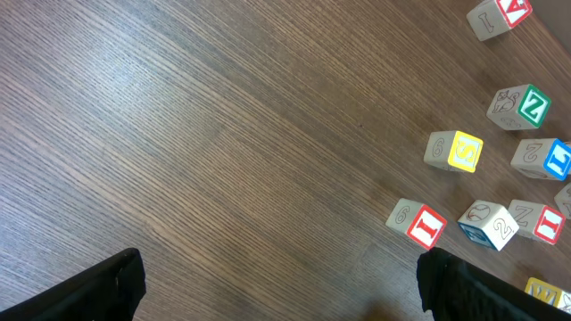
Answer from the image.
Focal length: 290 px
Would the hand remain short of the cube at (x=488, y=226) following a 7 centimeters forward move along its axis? yes
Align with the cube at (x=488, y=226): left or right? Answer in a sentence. The cube at (x=488, y=226) lies to the gripper's right.
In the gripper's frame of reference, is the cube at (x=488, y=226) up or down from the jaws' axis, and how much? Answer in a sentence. Shift 9.0 centimeters down.
